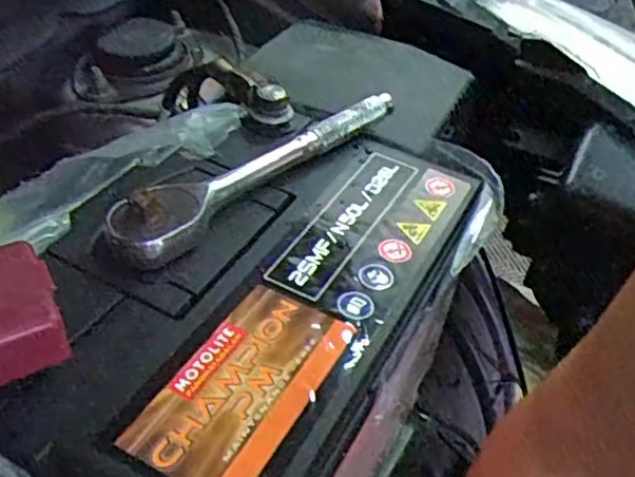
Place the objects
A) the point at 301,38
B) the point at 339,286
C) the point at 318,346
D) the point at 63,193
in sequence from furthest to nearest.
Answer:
the point at 301,38, the point at 63,193, the point at 339,286, the point at 318,346

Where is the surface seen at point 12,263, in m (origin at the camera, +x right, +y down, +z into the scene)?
(-0.113, 0.009, 0.253)

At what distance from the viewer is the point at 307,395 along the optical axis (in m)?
0.265

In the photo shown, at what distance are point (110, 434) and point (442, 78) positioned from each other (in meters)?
0.358

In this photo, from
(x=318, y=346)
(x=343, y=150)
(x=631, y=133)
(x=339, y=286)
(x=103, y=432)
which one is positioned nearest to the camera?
(x=103, y=432)

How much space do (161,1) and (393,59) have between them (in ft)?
0.664

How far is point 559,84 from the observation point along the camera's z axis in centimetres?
50.0

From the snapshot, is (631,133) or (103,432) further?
(631,133)

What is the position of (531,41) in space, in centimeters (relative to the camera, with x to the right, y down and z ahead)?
(16.0, -14.7, 51.0)

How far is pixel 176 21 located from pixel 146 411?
1.346 ft

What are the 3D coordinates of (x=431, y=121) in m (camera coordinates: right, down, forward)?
(0.079, -0.081, 0.471)

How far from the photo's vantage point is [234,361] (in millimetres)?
274

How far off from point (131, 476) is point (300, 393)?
0.069 m

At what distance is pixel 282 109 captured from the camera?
39.4 centimetres

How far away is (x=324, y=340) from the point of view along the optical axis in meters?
0.285

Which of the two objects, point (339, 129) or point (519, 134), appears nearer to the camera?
point (339, 129)

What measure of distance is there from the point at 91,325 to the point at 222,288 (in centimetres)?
5.7

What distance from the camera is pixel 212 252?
0.318 m

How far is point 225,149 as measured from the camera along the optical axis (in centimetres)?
37.1

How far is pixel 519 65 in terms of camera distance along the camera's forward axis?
50.9 cm

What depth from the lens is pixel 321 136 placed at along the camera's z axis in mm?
377

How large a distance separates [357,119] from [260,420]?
20.2cm

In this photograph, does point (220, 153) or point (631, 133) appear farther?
point (631, 133)
